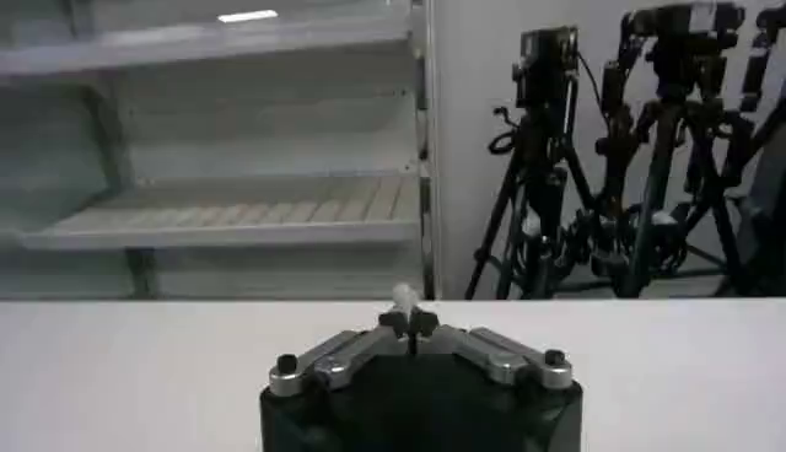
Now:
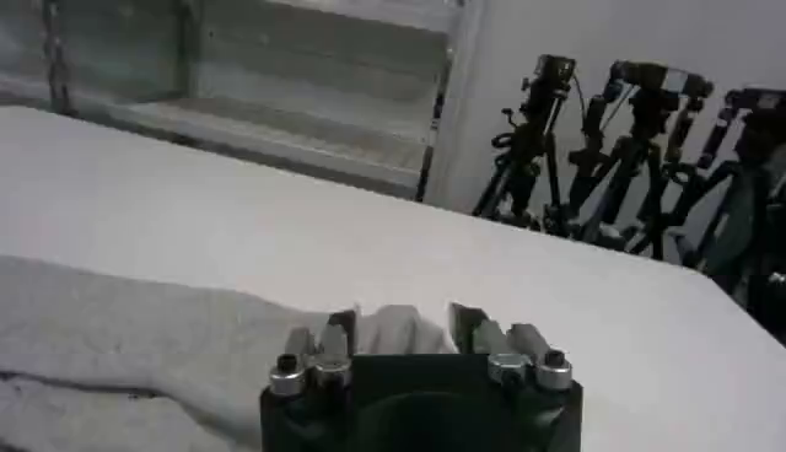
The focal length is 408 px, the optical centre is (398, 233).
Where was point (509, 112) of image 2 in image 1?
[503, 111]
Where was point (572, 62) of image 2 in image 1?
[575, 29]
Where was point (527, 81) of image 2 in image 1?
[518, 68]
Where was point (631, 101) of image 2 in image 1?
[650, 57]
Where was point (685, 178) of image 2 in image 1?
[729, 129]
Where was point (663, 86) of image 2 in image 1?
[691, 29]
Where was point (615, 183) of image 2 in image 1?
[658, 165]
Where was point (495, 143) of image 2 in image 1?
[493, 149]
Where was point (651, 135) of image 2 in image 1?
[687, 92]
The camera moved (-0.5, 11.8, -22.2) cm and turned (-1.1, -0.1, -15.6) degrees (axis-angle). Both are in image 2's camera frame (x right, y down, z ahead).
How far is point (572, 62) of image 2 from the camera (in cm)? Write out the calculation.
Match in image 1: (575, 29)
Lens distortion: small
Corrected for the turn = (575, 29) rotated by (1.1, 0.1, 15.6) degrees = (627, 75)
Parallax in x = 627 - 572 = 55 px
Pixels from centre = 627 - 398 = 229 px
Depth = (focal length * move right - pixels from centre * move ahead) / parallax = (408 * (-0.5) - 229 * (-22.2)) / 55 = (-204 - (-5083.8)) / 55 = 4879.8 / 55 = 88.7 cm
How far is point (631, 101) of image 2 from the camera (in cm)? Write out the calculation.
Match in image 1: (650, 57)
Lens distortion: small
Corrected for the turn = (650, 57) rotated by (1.1, 0.1, 15.6) degrees = (692, 123)
Parallax in x = 692 - 631 = 61 px
Pixels from centre = 692 - 398 = 294 px
Depth = (focal length * move right - pixels from centre * move ahead) / parallax = (408 * (-0.5) - 294 * (-22.2)) / 61 = (-204 - (-6526.8)) / 61 = 6322.8 / 61 = 103.7 cm
